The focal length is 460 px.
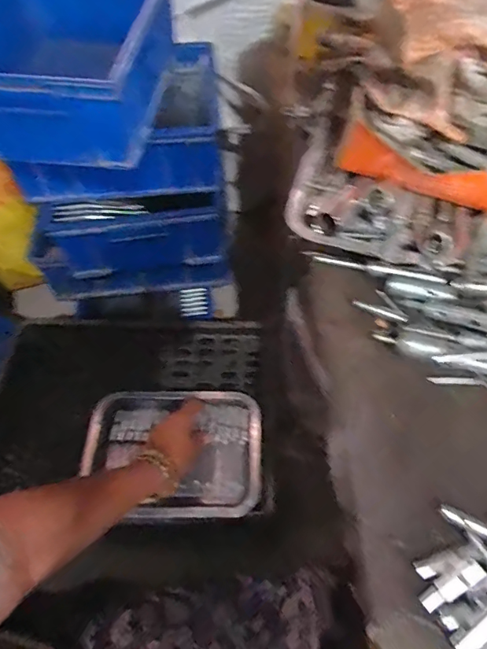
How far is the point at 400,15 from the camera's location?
1.287 feet

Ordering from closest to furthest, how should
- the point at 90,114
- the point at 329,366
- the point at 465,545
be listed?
the point at 465,545
the point at 329,366
the point at 90,114

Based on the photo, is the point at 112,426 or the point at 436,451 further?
the point at 112,426

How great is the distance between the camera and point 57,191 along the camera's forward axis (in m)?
0.743

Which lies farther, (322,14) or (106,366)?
(106,366)

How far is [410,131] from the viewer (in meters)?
0.439

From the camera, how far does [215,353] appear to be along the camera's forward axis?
2.826ft

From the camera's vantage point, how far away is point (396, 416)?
420mm

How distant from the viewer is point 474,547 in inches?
14.13

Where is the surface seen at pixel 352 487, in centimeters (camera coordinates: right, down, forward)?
(9.2, 13.7, 39.5)

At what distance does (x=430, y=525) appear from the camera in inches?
14.57

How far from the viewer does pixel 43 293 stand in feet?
4.089

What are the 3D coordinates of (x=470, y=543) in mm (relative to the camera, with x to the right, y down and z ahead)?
(176, 169, 361)

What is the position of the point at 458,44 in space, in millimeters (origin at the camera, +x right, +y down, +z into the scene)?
(200, -261, 407)

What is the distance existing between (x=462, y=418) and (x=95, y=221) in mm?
643

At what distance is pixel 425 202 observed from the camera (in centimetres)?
47.4

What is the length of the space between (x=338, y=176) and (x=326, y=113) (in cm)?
10.4

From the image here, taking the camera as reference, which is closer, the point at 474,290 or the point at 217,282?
the point at 474,290

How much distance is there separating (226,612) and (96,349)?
53.6 cm

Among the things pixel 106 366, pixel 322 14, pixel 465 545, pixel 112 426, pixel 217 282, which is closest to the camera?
pixel 465 545

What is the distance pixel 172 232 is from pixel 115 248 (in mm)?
107

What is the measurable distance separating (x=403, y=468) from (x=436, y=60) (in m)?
0.374

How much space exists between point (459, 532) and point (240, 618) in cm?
24.2
